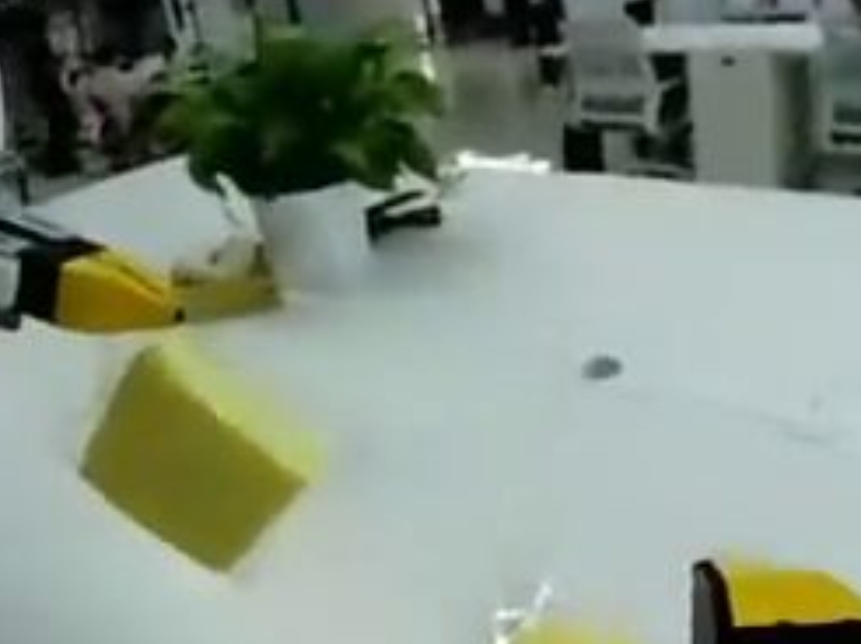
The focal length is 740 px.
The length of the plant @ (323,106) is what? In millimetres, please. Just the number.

341

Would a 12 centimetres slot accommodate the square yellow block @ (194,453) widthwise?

yes

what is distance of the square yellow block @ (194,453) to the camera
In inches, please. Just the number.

11.4

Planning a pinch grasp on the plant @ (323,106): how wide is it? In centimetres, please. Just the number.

19.4

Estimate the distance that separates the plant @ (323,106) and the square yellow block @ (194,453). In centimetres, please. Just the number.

64.4

